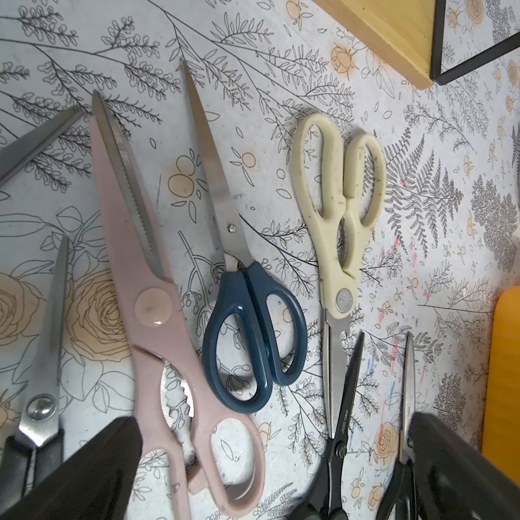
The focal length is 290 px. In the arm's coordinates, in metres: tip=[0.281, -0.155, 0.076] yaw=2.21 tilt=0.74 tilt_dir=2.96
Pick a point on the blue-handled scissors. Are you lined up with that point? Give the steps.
Blue-handled scissors: pixel (254, 343)
Going straight down, the gripper lands at: (208, 377)
Gap right in the image ≈ 0.026 m
Gap up in the image ≈ 0.010 m
Image right, in the arm's axes = (cos(yaw), sin(yaw)) = (cos(2.21), sin(2.21)) = (-0.597, 0.803)
Image up, in the arm's axes = (-sin(yaw), cos(yaw)) = (-0.803, -0.597)
Move = gap right × image right + gap up × image up = 0.026 × (-0.597, 0.803) + 0.010 × (-0.803, -0.597) = (-0.024, 0.015) m
Goal = tip + move = (0.281, -0.155) + (-0.024, 0.015) = (0.257, -0.140) m
Distance to move = √((-0.024)² + 0.015²) = 0.028 m
Lined up (within 0.02 m)? 0.028 ≥ 0.02, so no
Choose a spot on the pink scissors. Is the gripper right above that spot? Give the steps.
Pink scissors: pixel (150, 306)
Going straight down, the gripper lands at: (208, 377)
Gap right in the image ≈ -0.025 m
Gap up in the image ≈ 0.032 m
Image right, in the arm's axes = (cos(yaw), sin(yaw)) = (cos(2.21), sin(2.21)) = (-0.597, 0.803)
Image up, in the arm's axes = (-sin(yaw), cos(yaw)) = (-0.803, -0.597)
Move = gap right × image right + gap up × image up = -0.025 × (-0.597, 0.803) + 0.032 × (-0.803, -0.597) = (-0.011, -0.039) m
Goal = tip + move = (0.281, -0.155) + (-0.011, -0.039) = (0.270, -0.194) m
Distance to move = √((-0.011)² + (-0.039)²) = 0.041 m
Lined up (within 0.02 m)? 0.041 ≥ 0.02, so no
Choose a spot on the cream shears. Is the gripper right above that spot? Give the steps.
Cream shears: pixel (338, 215)
Going straight down, the gripper lands at: (208, 377)
Gap right in the image ≈ 0.090 m
Gap up in the image ≈ 0.079 m
Image right, in the arm's axes = (cos(yaw), sin(yaw)) = (cos(2.21), sin(2.21)) = (-0.597, 0.803)
Image up, in the arm's axes = (-sin(yaw), cos(yaw)) = (-0.803, -0.597)
Move = gap right × image right + gap up × image up = 0.090 × (-0.597, 0.803) + 0.079 × (-0.803, -0.597) = (-0.117, 0.025) m
Goal = tip + move = (0.281, -0.155) + (-0.117, 0.025) = (0.164, -0.130) m
Distance to move = √((-0.117)² + 0.025²) = 0.120 m
Lined up (within 0.02 m)? 0.120 ≥ 0.02, so no
